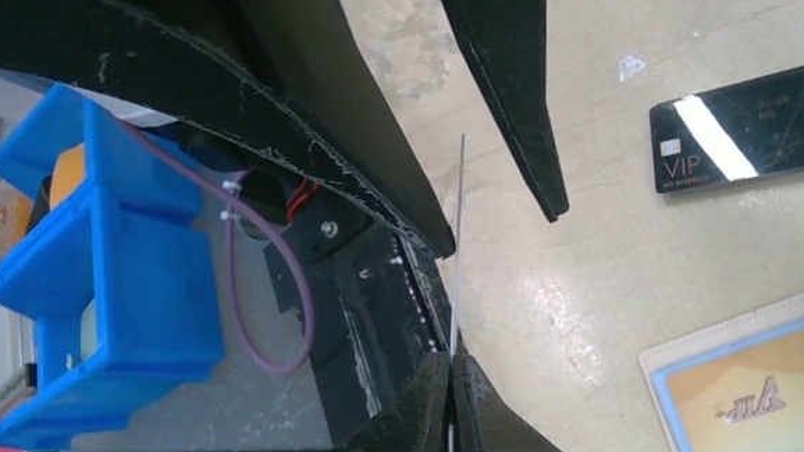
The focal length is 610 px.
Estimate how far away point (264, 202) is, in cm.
54.0
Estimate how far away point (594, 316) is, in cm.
36.4
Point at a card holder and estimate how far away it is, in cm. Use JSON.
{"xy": [693, 366], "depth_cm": 31.7}
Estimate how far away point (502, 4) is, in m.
0.10
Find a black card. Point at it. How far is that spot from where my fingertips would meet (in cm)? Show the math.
Where the fingertips would meet: pixel (452, 370), depth ≈ 14.8 cm
Black card: pixel (746, 130), depth ≈ 32.2 cm
Ahead = object depth - fingertip depth = 32.2 - 14.8 = 17.4 cm
Right of the fingertips ≈ 15.5 cm
Down from the fingertips ≈ -9.7 cm
Straight-line distance = sqrt(ahead^2 + right^2 + down^2) = sqrt(17.4^2 + 15.5^2 + (-9.7)^2) = 25.2 cm
